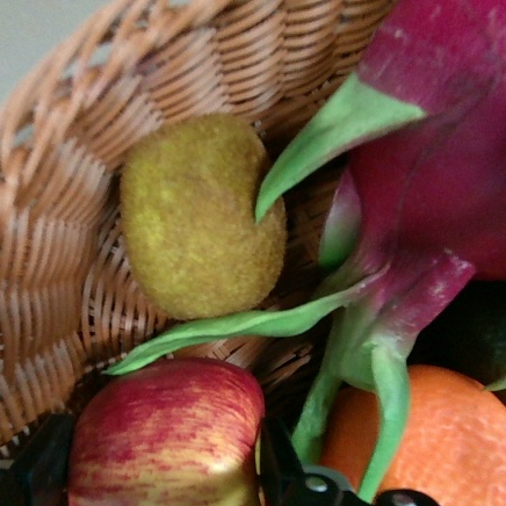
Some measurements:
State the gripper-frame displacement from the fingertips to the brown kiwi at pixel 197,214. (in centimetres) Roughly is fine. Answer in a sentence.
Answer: The end effector reaches the brown kiwi at pixel 197,214 with its fingertips after moving 1 centimeter to the right, 9 centimeters up and 2 centimeters back.
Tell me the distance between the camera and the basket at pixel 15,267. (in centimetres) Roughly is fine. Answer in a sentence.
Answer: The basket at pixel 15,267 is at a depth of 14 centimeters.
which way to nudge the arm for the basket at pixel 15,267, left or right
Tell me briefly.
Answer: The basket at pixel 15,267 lies to the gripper's left.
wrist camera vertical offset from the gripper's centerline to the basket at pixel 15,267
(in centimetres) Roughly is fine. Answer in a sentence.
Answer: The up/down move of the end effector in its own frame that lines it up with the basket at pixel 15,267 is 7 centimeters up.
